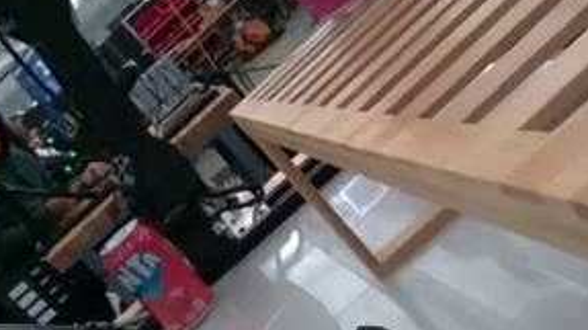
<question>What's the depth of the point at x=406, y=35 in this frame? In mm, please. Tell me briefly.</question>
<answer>The distance from the camera to the point at x=406, y=35 is 315 mm.</answer>
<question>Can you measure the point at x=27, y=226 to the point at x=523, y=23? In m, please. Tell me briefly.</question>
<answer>The real-world distance between the point at x=27, y=226 and the point at x=523, y=23 is approximately 2.322 m.</answer>
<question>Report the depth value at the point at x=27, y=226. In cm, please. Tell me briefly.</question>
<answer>The distance between the lens and the point at x=27, y=226 is 228.6 cm.</answer>
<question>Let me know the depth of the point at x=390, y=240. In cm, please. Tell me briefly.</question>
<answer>The camera sees the point at x=390, y=240 at a depth of 53.9 cm.</answer>
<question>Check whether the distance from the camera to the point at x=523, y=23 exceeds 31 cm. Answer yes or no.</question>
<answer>no</answer>
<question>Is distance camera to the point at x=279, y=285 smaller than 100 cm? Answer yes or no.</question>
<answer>yes</answer>
